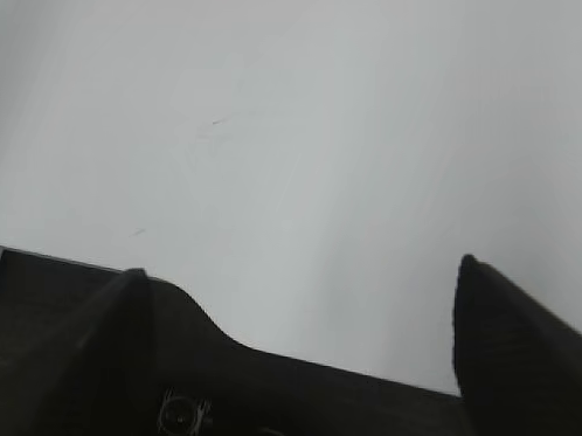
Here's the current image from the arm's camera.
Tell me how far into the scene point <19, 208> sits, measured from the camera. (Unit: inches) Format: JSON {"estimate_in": 13.8}
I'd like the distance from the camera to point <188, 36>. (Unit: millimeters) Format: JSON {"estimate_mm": 370}
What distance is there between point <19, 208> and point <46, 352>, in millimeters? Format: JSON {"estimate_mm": 293}
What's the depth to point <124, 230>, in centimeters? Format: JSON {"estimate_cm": 33.7}
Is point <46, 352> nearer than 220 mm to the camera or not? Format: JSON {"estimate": true}
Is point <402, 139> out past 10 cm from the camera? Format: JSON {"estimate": true}
